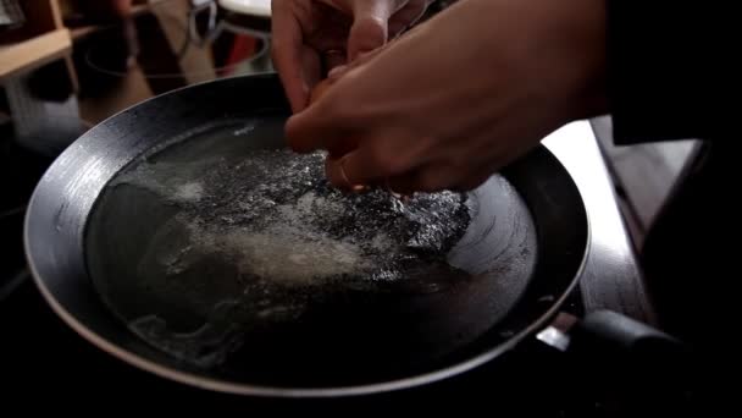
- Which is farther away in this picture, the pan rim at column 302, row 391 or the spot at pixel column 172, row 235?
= spot at pixel column 172, row 235
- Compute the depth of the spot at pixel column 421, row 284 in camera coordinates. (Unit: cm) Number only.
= 39.4
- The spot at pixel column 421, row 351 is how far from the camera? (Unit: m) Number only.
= 0.360
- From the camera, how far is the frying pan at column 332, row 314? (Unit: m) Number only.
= 0.376
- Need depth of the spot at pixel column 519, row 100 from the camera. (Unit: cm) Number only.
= 32.8
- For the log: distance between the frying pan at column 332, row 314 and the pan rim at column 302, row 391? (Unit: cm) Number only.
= 7.5
